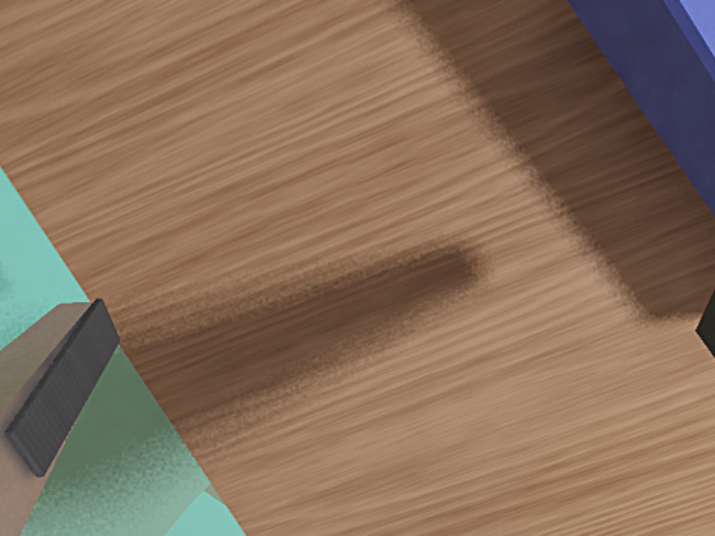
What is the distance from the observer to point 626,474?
5.99 inches

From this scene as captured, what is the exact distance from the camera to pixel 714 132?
3.60 inches

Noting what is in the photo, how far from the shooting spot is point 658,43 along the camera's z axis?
0.086m

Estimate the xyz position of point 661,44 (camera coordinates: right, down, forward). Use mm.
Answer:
(54, -39, 85)

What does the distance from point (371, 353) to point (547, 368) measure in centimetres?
4.9

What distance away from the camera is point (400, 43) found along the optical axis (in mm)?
110

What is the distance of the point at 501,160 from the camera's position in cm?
11.9

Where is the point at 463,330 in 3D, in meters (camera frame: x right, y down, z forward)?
(0.029, 0.017, 0.136)

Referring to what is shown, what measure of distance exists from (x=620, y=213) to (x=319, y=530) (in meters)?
0.128

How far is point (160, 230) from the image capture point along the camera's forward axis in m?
0.128

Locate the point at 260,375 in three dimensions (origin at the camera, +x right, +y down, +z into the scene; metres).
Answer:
(-0.026, 0.029, 0.143)

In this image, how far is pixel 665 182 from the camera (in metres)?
0.120

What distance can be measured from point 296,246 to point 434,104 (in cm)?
4.9

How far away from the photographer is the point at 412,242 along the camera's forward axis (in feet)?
0.418

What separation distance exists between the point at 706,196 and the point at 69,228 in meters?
0.155

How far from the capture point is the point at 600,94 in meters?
0.113
